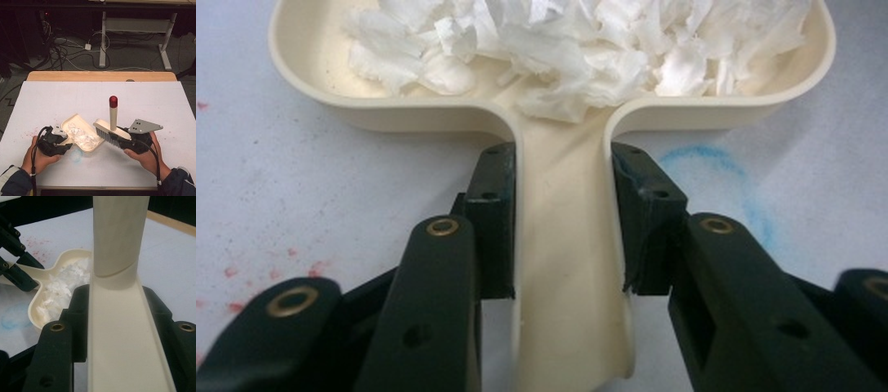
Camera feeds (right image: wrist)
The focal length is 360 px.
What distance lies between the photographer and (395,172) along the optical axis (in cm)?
12.3

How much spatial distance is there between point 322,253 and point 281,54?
6.1cm

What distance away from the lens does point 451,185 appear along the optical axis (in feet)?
0.40

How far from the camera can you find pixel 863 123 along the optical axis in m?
0.13

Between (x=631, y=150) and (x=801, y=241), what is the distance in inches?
3.01

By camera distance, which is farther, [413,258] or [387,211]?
[387,211]

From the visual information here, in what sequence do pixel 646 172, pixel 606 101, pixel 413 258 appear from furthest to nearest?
pixel 606 101 → pixel 646 172 → pixel 413 258

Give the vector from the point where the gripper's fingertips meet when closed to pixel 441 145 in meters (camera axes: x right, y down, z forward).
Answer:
(-0.040, -0.013, 0.018)

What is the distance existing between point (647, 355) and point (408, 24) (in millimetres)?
127

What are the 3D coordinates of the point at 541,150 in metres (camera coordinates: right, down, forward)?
(0.000, -0.013, 0.104)

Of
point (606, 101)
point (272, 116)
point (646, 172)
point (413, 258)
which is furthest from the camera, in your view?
point (272, 116)

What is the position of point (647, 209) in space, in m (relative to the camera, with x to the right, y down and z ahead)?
(0.021, 0.003, 0.071)

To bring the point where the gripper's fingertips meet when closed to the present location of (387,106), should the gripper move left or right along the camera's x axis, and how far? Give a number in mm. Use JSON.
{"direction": "left", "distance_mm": 45}

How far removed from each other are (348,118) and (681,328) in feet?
0.33

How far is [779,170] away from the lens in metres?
0.13

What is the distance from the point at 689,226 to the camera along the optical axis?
0.227 ft

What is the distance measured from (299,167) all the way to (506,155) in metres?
0.08

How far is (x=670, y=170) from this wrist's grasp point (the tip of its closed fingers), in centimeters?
4.5

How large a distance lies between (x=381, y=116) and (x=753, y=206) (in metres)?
0.12

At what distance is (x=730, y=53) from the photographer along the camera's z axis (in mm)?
104

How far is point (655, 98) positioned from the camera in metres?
0.09

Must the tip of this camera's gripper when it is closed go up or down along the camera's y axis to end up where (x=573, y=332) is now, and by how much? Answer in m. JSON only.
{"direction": "down", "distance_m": 0.038}

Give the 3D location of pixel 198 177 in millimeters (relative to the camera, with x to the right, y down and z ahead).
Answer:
(-118, -7, 121)

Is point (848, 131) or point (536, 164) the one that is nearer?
point (536, 164)

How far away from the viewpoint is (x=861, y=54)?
0.459ft

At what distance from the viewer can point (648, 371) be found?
109 millimetres

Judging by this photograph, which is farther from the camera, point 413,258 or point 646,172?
point 646,172
